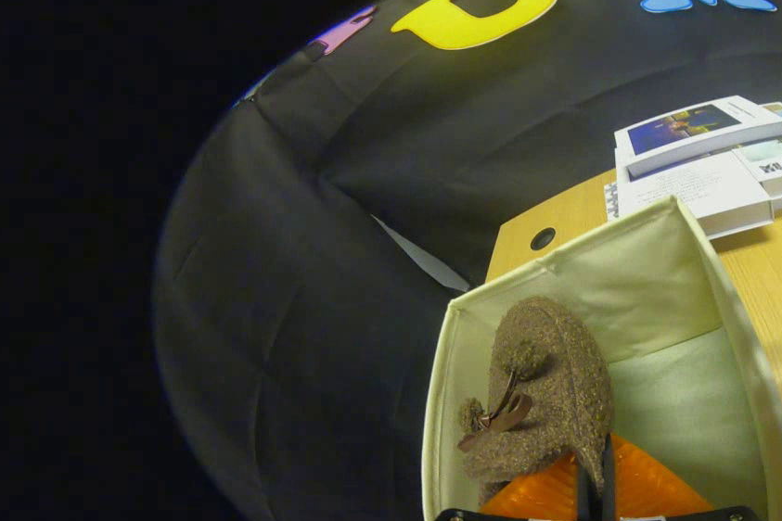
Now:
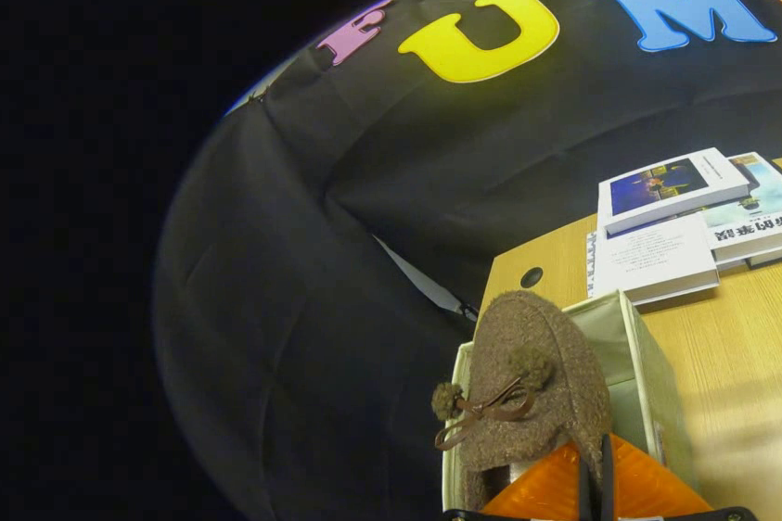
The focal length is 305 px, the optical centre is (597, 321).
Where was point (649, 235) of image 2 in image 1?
[681, 173]
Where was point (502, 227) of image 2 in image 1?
[507, 191]
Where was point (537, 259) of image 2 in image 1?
[548, 220]
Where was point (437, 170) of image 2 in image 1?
[435, 136]
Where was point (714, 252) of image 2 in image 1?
[763, 184]
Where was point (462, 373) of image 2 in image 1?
[449, 337]
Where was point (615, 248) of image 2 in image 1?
[641, 189]
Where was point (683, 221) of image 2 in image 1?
[718, 158]
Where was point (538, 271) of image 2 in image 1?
[550, 231]
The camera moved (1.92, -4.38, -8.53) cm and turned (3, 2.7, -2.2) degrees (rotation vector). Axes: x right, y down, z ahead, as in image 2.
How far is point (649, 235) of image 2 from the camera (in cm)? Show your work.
In image 1: (681, 173)
Lens distortion: too large to triangulate
Depth ≈ 41.5 cm
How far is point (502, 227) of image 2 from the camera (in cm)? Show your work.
In image 1: (507, 191)
Lens distortion: too large to triangulate
Depth ≈ 75.9 cm
